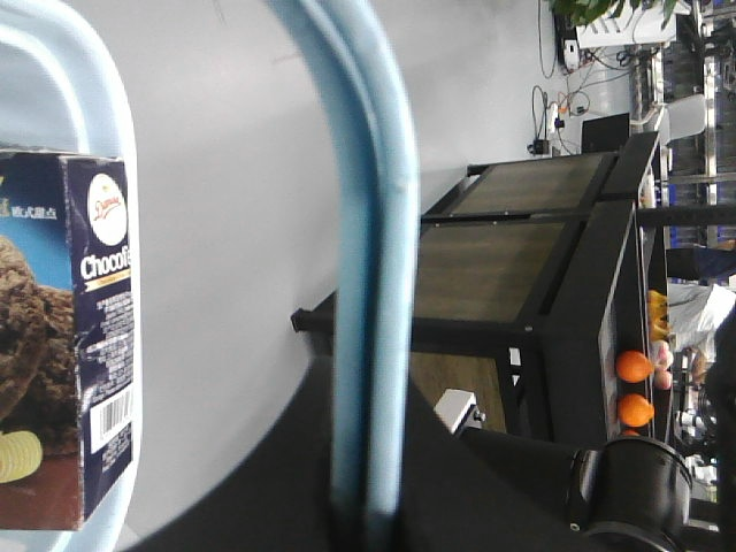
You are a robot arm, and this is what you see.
The black wooden rack at x=541, y=265 is how far from the cookies at x=67, y=346? Give it in mm. A rough figure will do. Digits only.
1387
So how far away from us is the cookies at x=67, y=346 in this picture? Give it in mm. A rough figure will do. Digits only.
199
The handle at x=374, y=230 or the black wooden rack at x=541, y=265: which one is nearer the camera?
handle
Taking depth into account, what's the distance between the handle at x=374, y=230 and the spot at x=526, y=184? Give it in mm. A rough figure will do. Digits only.
2223
Depth reading at the spot at x=271, y=383? Give it in mm. A rough figure will do. Digits only.
1435
